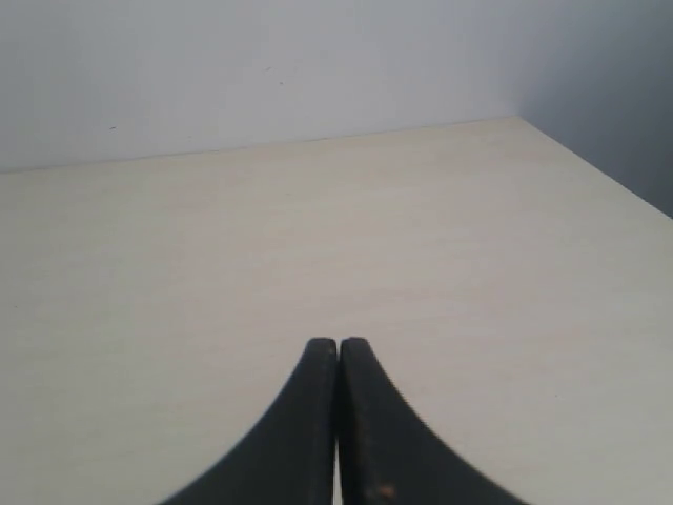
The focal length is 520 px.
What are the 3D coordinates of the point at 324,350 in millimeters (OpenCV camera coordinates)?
(-2, 24, 108)

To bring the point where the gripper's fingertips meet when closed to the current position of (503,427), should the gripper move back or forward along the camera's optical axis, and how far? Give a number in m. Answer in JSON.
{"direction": "forward", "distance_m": 0.183}

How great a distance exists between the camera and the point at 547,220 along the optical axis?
48.2 cm

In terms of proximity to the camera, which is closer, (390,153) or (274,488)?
(274,488)

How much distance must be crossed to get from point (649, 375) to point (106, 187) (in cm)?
52.6

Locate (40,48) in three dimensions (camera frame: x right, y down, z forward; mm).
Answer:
(-301, -188, 535)

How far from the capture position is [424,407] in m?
0.316

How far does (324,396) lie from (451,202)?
445mm

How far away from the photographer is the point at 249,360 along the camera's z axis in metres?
0.353

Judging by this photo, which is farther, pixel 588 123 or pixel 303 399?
pixel 588 123

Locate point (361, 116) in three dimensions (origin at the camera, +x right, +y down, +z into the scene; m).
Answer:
(0.032, -0.146, 0.648)

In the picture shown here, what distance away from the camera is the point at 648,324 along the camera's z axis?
1.206 ft

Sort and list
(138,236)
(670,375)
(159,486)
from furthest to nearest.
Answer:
1. (138,236)
2. (670,375)
3. (159,486)

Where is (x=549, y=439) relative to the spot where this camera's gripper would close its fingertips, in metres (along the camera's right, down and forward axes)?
(0.119, 0.083, 0.175)

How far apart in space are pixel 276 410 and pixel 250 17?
53.9cm

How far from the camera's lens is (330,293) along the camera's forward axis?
0.407 meters

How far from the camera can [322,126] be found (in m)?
0.647

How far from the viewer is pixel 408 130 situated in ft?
2.195

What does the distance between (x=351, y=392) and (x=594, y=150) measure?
0.767 meters

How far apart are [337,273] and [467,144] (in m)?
0.289

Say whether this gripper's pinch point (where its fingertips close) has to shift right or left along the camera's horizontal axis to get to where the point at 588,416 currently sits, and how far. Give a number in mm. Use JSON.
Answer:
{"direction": "right", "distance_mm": 147}

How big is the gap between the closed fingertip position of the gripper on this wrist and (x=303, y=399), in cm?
3.3

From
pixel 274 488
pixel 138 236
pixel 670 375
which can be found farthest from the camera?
pixel 138 236

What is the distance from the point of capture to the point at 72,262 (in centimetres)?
45.6

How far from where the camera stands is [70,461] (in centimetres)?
29.6

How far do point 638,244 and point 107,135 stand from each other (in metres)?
0.559

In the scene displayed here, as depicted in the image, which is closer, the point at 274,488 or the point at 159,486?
the point at 274,488
